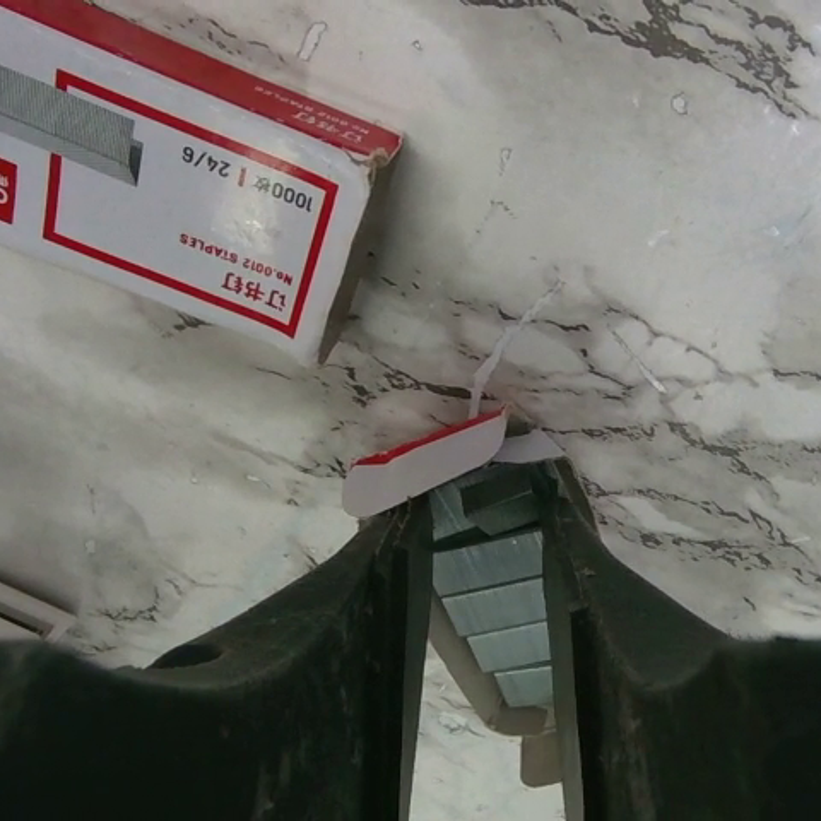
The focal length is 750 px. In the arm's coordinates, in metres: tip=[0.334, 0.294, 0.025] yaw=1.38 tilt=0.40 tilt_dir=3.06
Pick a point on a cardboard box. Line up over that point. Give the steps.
Cardboard box: pixel (110, 153)
Going straight down, the gripper lands at: (485, 498)
Gap right in the picture ≈ -0.053 m
Gap up in the picture ≈ 0.070 m
Picture right, in the arm's axes = (cos(yaw), sin(yaw)) = (cos(1.38), sin(1.38)) = (0.190, 0.982)
Picture up, in the arm's axes = (-sin(yaw), cos(yaw)) = (-0.982, 0.190)
Move = gap right · picture right + gap up · picture up = -0.053 · (0.190, 0.982) + 0.070 · (-0.982, 0.190) = (-0.079, -0.039) m
New position = tip + move = (0.334, 0.294) + (-0.079, -0.039) = (0.255, 0.255) m
Distance to move = √((-0.079)² + (-0.039)²) = 0.088 m
Already lined up (within 0.02 m)? 0.088 ≥ 0.02, so no
